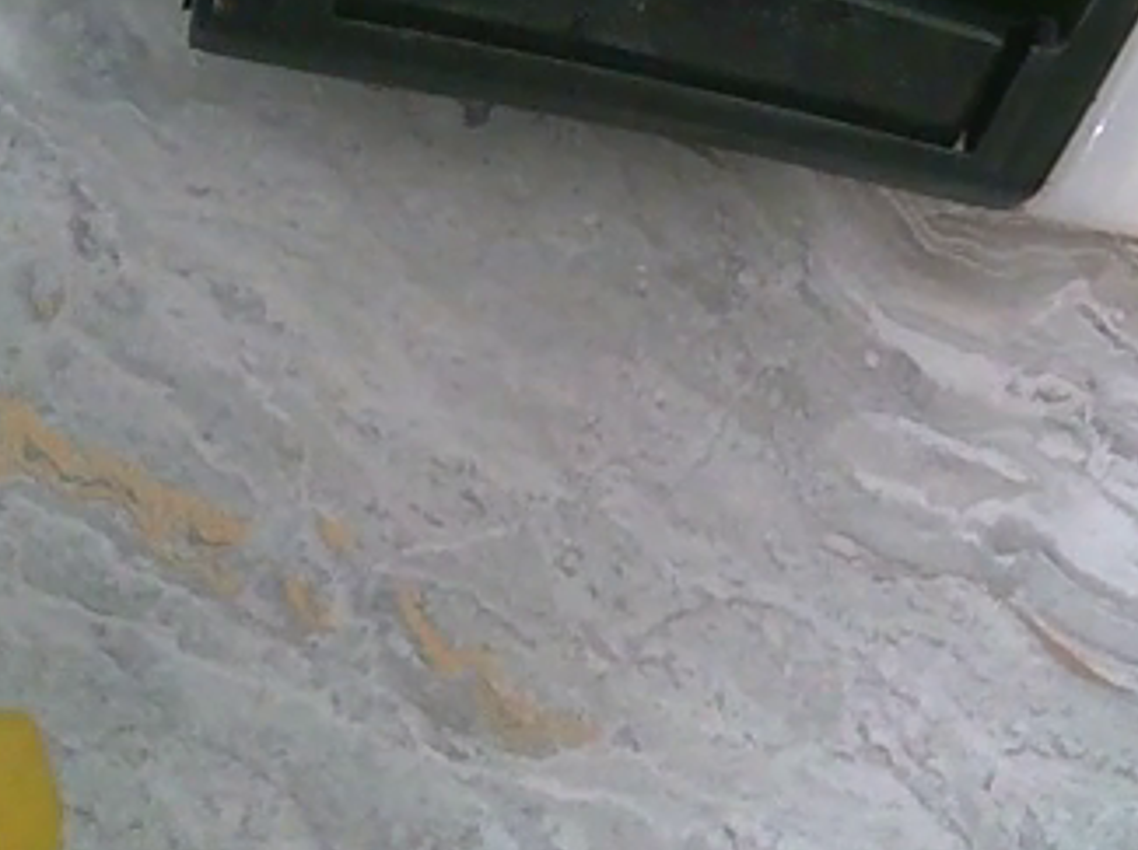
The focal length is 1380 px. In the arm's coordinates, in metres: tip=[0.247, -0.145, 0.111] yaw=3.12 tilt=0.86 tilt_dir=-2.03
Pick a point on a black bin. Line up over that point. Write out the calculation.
Black bin: pixel (632, 29)
Spot straight below the gripper: (404, 755)
Gap right in the picture ≈ 0.014 m
Gap up in the picture ≈ 0.088 m
Picture right, in the arm's axes = (cos(yaw), sin(yaw)) = (cos(3.12), sin(3.12)) = (-1.000, 0.022)
Picture up, in the arm's axes = (-sin(yaw), cos(yaw)) = (-0.022, -1.000)
Move = gap right * picture right + gap up * picture up = 0.014 * (-1.000, 0.022) + 0.088 * (-0.022, -1.000) = (-0.016, -0.088) m
New position = tip + move = (0.247, -0.145) + (-0.016, -0.088) = (0.231, -0.233) m
Distance to move = sqrt((-0.016)^2 + (-0.088)^2) = 0.089 m
Lined up before moving (within 0.02 m)? 0.089 >= 0.02, so no
